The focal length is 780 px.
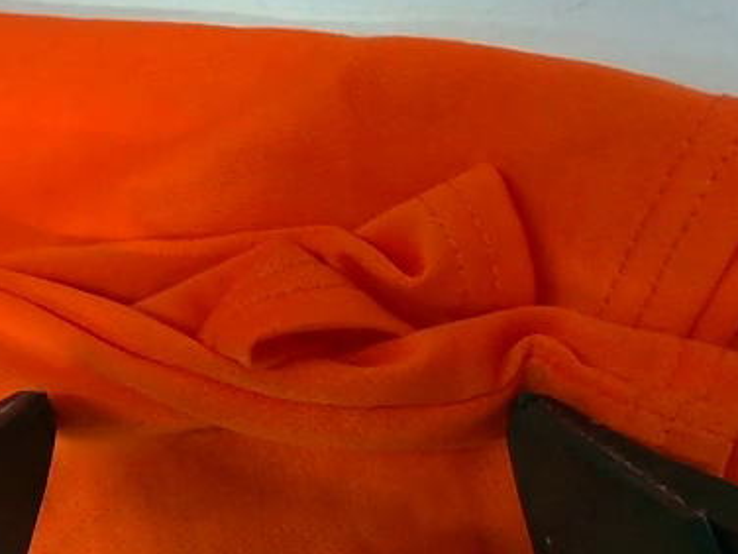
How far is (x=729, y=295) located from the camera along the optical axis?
0.132 m

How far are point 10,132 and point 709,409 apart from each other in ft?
0.484

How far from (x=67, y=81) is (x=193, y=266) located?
2.16 inches

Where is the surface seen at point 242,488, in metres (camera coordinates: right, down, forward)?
(-0.024, 0.041, 0.147)

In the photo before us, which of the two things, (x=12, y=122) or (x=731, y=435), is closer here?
(x=731, y=435)

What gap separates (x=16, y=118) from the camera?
0.542 feet

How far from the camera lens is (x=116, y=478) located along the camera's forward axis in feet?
0.490

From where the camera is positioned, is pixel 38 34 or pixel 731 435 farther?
pixel 38 34

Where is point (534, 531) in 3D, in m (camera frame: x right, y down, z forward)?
(0.028, 0.044, 0.136)

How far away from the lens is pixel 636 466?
10.4 cm

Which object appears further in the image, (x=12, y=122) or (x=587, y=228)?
(x=12, y=122)

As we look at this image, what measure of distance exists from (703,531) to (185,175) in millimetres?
109

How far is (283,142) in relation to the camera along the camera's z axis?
148 millimetres

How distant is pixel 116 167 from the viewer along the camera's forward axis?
0.158 m

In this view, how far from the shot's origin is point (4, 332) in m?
0.144

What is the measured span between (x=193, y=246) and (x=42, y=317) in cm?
3.2

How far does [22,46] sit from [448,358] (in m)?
0.120

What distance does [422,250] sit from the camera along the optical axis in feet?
0.450

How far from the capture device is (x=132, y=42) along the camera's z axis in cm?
16.5

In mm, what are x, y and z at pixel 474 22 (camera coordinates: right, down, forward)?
(21, -52, 162)
